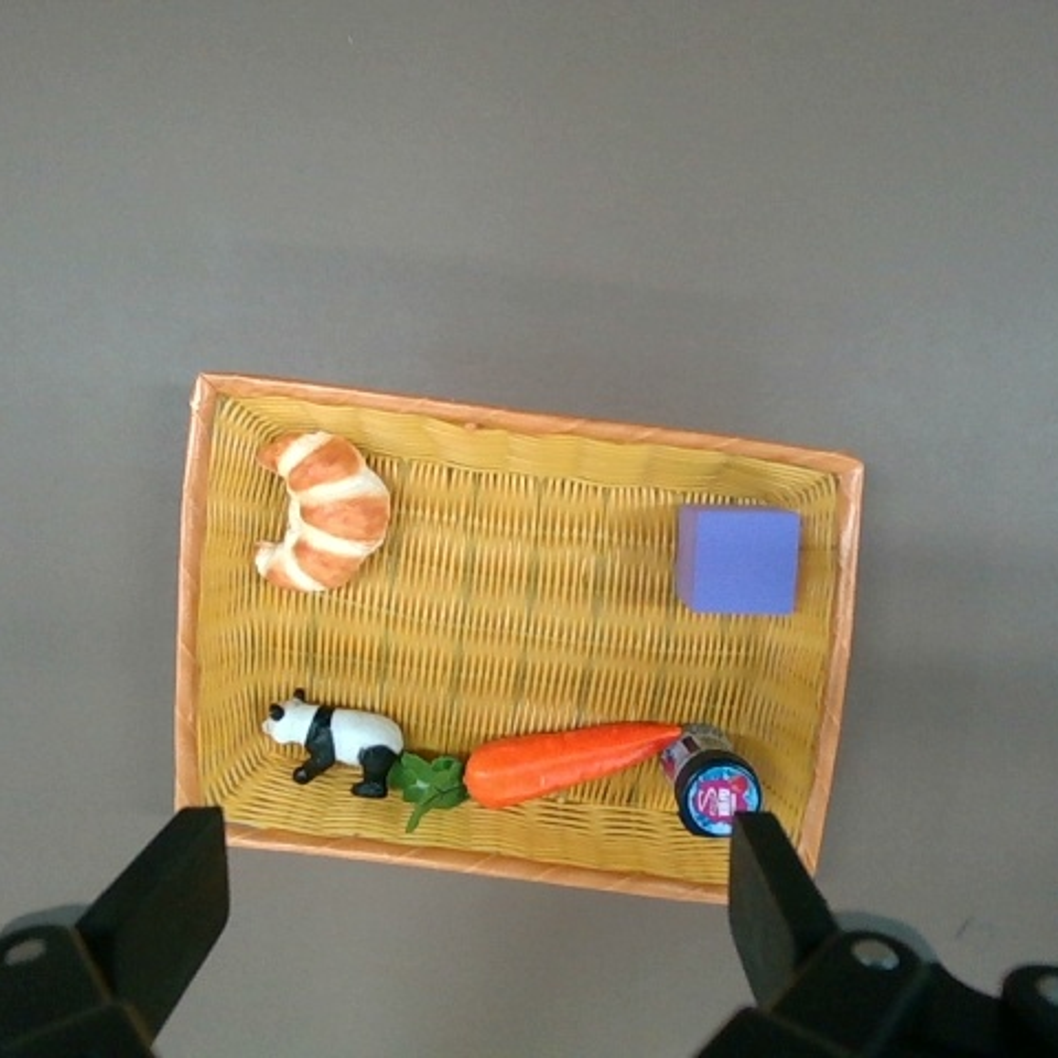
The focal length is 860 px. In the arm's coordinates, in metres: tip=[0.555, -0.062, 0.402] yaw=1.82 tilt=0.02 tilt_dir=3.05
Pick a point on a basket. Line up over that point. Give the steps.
Basket: at (512, 611)
Going straight down, the gripper lands at: (513, 591)
Offset right in the image ≈ 0.000 m
Offset up in the image ≈ -0.013 m
Image right, in the arm's axes = (cos(yaw), sin(yaw)) = (cos(1.82), sin(1.82)) = (-0.247, 0.969)
Image up, in the arm's axes = (-sin(yaw), cos(yaw)) = (-0.969, -0.247)
Move = offset right × image right + offset up × image up = 0.000 × (-0.247, 0.969) + (-0.013) × (-0.969, -0.247) = (0.013, 0.003) m
Goal = tip + move = (0.555, -0.062) + (0.013, 0.003) = (0.568, -0.059) m
Length of the move = √(0.013² + 0.003²) = 0.013 m
Lined up before moving (within 0.02 m)? 0.013 < 0.02, so yes
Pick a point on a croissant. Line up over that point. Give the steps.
Croissant: at (340, 508)
Going straight down, the gripper lands at: (513, 591)
Offset right in the image ≈ -0.101 m
Offset up in the image ≈ 0.059 m
Image right, in the arm's axes = (cos(yaw), sin(yaw)) = (cos(1.82), sin(1.82)) = (-0.247, 0.969)
Image up, in the arm's axes = (-sin(yaw), cos(yaw)) = (-0.969, -0.247)
Move = offset right × image right + offset up × image up = -0.101 × (-0.247, 0.969) + 0.059 × (-0.969, -0.247) = (-0.032, -0.112) m
Goal = tip + move = (0.555, -0.062) + (-0.032, -0.112) = (0.523, -0.174) m
Length of the move = √((-0.032)² + (-0.112)²) = 0.116 m
Lined up before moving (within 0.02 m)? 0.116 ≥ 0.02, so no
